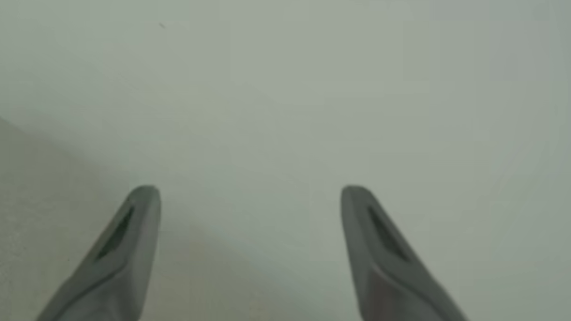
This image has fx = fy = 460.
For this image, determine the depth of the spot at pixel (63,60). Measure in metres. Around 0.749 m
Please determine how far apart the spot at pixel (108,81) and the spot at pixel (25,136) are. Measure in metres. Around 0.168 m
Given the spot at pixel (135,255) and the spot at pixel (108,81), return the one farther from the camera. The spot at pixel (108,81)
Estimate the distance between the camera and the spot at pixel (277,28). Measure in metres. Around 0.564 m
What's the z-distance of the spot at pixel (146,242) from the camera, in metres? Around 0.096 m
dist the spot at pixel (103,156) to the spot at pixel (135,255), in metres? Around 0.728 m
